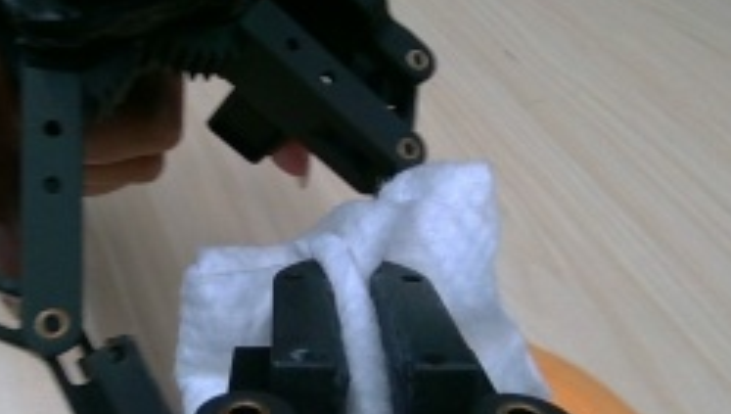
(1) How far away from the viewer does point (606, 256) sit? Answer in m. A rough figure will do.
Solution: 0.30
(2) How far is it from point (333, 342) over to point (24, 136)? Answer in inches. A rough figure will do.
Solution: 3
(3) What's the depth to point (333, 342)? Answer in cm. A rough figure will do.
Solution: 8
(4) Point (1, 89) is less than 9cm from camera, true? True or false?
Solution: false
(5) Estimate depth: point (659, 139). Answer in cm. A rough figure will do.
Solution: 38
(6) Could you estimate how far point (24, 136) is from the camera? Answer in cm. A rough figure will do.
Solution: 11
